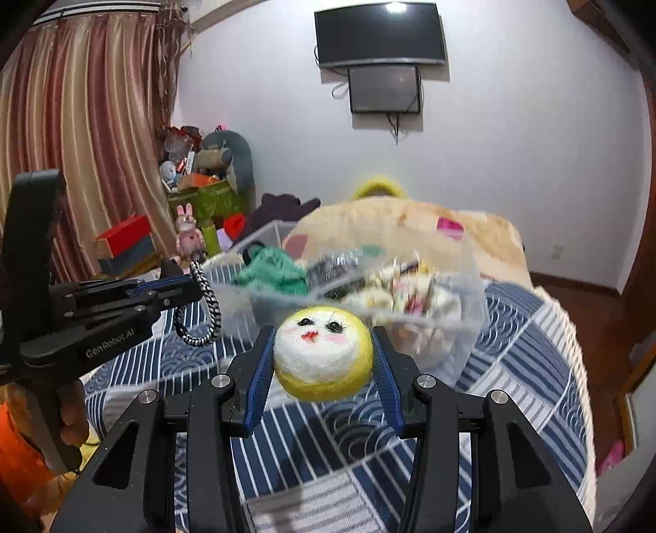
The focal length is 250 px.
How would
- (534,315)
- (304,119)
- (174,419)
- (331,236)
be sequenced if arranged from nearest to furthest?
(174,419) → (534,315) → (331,236) → (304,119)

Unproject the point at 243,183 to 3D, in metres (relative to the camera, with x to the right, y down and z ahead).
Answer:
(-0.531, -0.611, 1.612)

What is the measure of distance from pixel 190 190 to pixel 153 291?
156.7cm

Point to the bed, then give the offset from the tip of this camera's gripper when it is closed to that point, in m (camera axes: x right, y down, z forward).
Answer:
(513, 349), offset (0.169, 0.031, 0.041)

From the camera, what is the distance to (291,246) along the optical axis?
1.178 ft

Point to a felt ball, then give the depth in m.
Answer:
[324,353], 0.096 m

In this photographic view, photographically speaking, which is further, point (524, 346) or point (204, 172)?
point (204, 172)

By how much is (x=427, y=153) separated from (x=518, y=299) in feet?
4.286

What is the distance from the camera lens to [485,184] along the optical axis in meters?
1.188

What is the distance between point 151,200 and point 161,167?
31.9 cm

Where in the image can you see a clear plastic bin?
(459, 328)

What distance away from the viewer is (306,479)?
0.413 feet

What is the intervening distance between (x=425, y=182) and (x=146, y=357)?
1.515 metres

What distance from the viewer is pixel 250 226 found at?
0.829 m

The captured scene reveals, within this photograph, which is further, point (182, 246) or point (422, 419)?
point (182, 246)

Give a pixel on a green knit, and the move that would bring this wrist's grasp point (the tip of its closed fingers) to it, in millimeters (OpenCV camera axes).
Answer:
[275,271], offset (-44, -38, 108)

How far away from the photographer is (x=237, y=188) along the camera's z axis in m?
1.580

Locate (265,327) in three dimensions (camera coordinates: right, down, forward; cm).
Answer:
(-2.6, 2.5, 11.4)

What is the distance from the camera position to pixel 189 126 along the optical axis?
152.4 centimetres

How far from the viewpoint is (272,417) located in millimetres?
173

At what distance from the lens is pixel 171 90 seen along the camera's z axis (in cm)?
143.8
